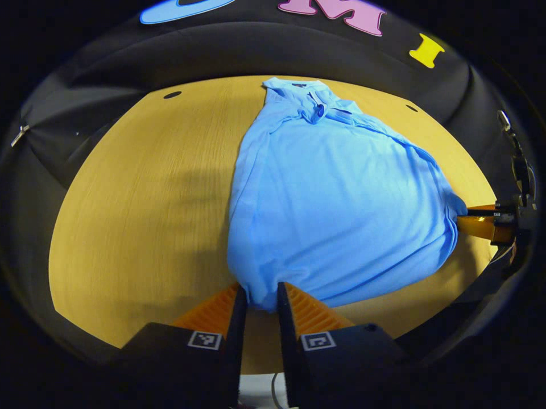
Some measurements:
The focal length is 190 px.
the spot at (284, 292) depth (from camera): 12 centimeters.
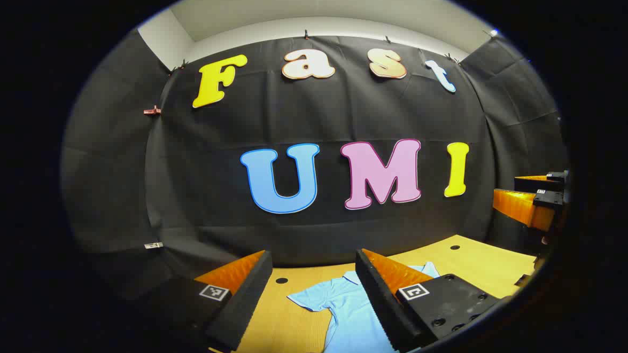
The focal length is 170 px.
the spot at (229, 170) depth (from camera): 62 centimeters.
